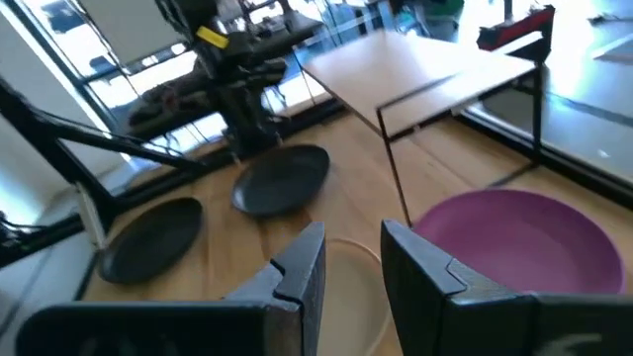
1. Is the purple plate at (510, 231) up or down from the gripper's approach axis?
To aim directly at the purple plate at (510, 231), the end effector must shift, in its own frame, down.
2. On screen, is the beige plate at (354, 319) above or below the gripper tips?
In the photo, the beige plate at (354, 319) is below the gripper tips.
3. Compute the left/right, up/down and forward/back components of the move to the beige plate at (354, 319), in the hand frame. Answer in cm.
Roughly 2.4 cm right, 21.5 cm down and 18.1 cm forward.
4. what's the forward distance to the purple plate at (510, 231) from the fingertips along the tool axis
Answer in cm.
It's 23.1 cm.
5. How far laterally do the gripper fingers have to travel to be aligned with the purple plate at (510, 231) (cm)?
Just about 20.8 cm right.
